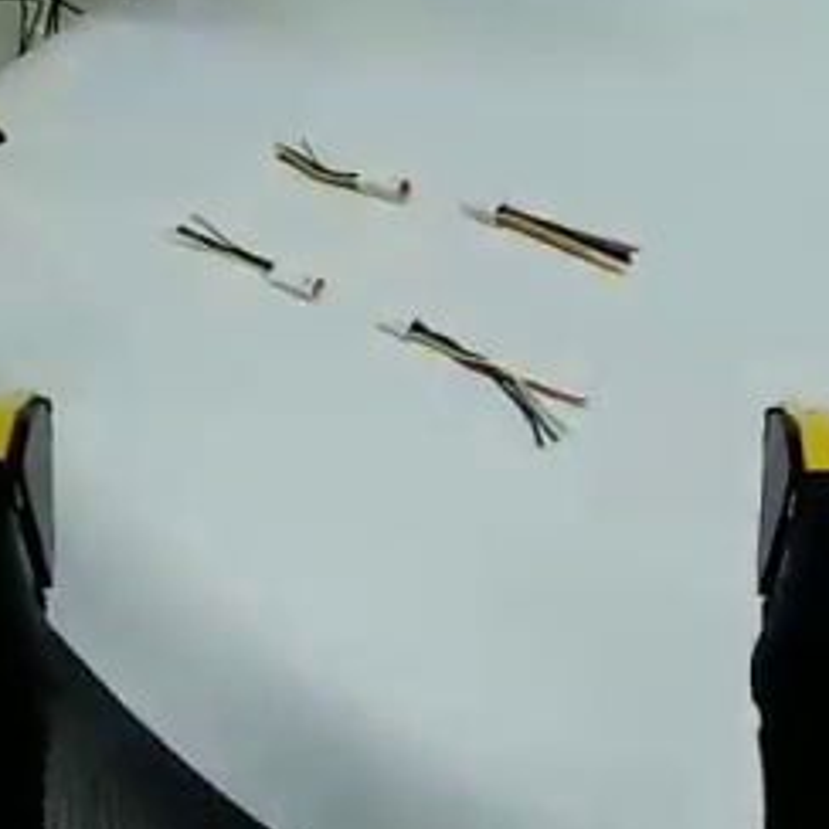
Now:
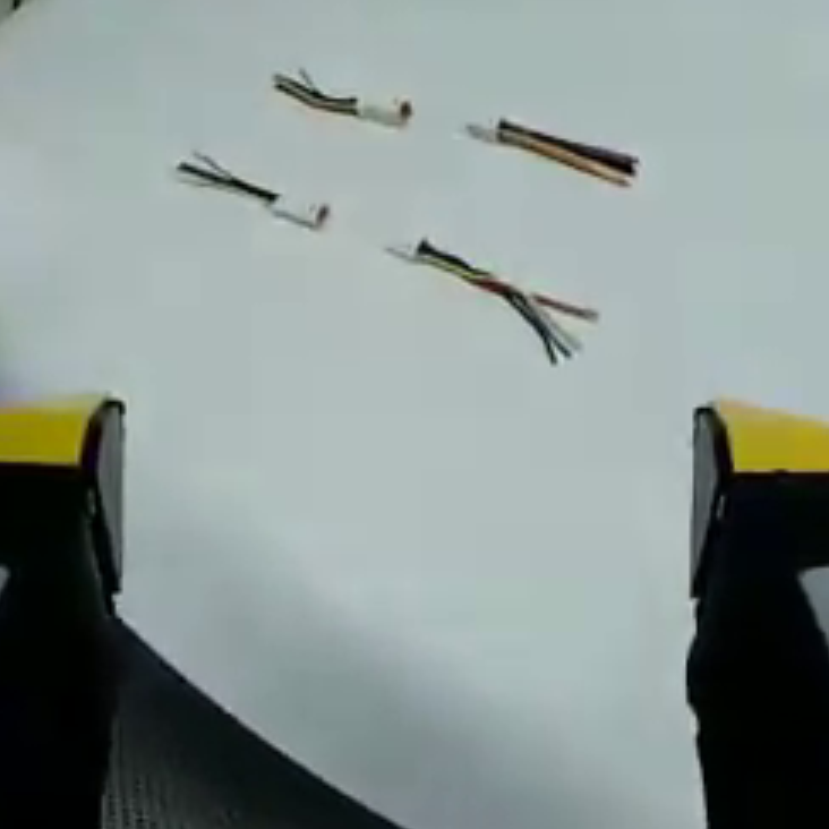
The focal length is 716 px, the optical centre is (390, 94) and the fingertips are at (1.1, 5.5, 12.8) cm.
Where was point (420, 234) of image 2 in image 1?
[413, 313]
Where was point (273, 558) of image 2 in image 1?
[246, 624]
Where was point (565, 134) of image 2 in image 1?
[564, 221]
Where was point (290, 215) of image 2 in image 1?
[285, 285]
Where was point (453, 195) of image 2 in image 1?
[448, 275]
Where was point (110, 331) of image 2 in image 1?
[93, 382]
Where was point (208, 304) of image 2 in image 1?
[196, 366]
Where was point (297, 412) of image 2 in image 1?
[278, 481]
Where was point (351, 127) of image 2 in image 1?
[351, 201]
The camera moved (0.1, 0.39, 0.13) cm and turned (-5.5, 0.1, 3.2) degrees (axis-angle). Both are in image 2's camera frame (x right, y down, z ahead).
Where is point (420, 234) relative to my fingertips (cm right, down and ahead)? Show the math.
Match in image 1: (413, 313)
Lens distortion: small
Corrected for the turn = (413, 313) rotated by (5.5, -0.1, -3.2) degrees = (421, 238)
Shift in y = 238 - 234 = 4 px, too small to triangulate
Estimated depth ≈ 29.6 cm
Right of the camera = (x - centre x) · depth / focal length = (420 - 390) · 29.6 / 716 = 1.2 cm
Down from the camera = (y - centre y) · depth / focal length = (234 - 94) · 29.6 / 716 = 5.8 cm
Offset = (right, down, depth) - fingertips = (1.2, 5.8, 29.6) - (1.1, 5.5, 12.8) = (0.1, 0.3, 16.8) cm
Would closing now pinch that exact spot? no
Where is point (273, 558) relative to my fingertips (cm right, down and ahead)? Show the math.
Match in image 1: (246, 624)
Lens distortion: too large to triangulate
Estimated depth ≈ 19.8 cm
Right of the camera ≈ -3.9 cm
Down from the camera ≈ 15.4 cm
Offset = (right, down, depth) - fingertips = (-3.9, 15.4, 19.8) - (1.1, 5.5, 12.8) = (-5.0, 9.9, 7.0) cm
Would closing now pinch that exact spot? no
